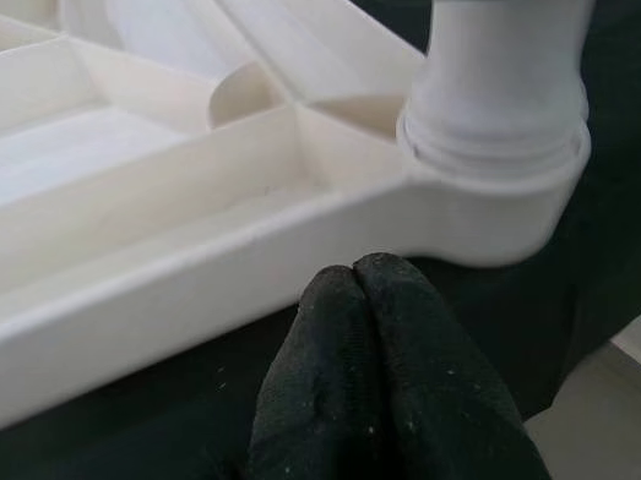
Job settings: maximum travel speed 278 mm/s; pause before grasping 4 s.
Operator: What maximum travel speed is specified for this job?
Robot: The specified maximum travel speed is 278 mm/s.
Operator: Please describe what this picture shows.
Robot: The picture shows a close view of a white, ribbed plastic structure with a round post at one corner, resting against a dark surface, with two dark gripper fingers in front of it.
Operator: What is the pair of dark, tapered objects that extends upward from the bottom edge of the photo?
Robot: It is the pair of fingers of the gripper.
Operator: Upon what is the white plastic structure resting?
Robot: A dark surface
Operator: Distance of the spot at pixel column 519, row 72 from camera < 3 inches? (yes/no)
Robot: No
